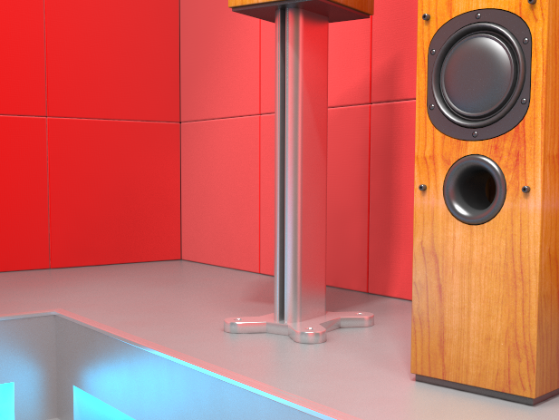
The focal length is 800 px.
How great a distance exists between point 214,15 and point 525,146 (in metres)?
1.80

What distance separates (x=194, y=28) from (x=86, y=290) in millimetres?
1098

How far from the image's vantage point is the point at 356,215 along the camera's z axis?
7.13ft

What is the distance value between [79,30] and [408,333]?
5.40ft

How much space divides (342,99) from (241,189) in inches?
21.7

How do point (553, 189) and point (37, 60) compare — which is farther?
point (37, 60)

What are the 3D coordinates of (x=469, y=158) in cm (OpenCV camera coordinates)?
(27, -7, 116)

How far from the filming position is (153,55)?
285cm

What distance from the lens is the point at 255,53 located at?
8.32 feet

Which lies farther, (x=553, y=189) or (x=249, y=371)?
(x=249, y=371)

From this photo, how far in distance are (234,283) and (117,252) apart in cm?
64

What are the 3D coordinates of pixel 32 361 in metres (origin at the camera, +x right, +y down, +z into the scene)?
(-0.56, 0.34, 1.80)

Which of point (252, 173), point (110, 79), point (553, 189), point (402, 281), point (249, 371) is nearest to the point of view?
point (553, 189)

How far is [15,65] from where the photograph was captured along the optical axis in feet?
8.40

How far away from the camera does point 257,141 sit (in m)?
2.53

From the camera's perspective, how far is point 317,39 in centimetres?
163

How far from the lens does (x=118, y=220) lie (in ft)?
9.15

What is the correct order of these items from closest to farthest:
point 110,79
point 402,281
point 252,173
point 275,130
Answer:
point 275,130, point 402,281, point 252,173, point 110,79

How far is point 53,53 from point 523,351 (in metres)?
1.99

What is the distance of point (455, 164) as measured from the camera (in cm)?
117

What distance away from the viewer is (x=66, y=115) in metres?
2.67

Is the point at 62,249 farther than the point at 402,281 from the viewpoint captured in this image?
Yes

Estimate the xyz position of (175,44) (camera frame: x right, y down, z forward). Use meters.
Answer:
(-0.37, -0.59, 2.90)
